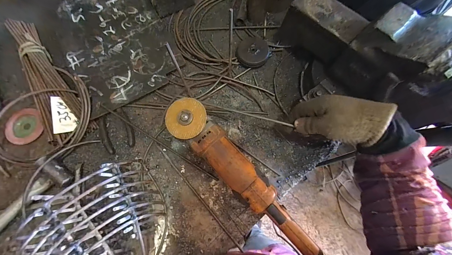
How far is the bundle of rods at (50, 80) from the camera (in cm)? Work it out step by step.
Edges: (32, 23), (78, 142)
True span ~ 29.6 cm
Span in pixels = sqrt((78 - 32)**2 + (142 - 23)**2) = 128 px
Focal length ~ 190 px
Distance = focal length * true span / span in pixels = 190 * 29.6 / 128 = 43.9 cm
